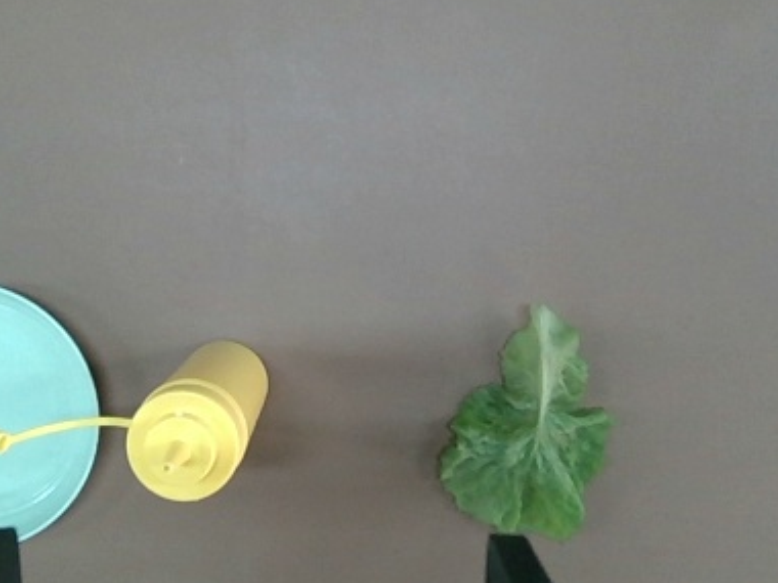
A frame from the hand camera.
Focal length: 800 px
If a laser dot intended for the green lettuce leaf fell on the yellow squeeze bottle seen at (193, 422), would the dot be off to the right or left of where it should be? left
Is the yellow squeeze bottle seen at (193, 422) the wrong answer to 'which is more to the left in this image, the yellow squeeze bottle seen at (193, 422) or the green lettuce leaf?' no
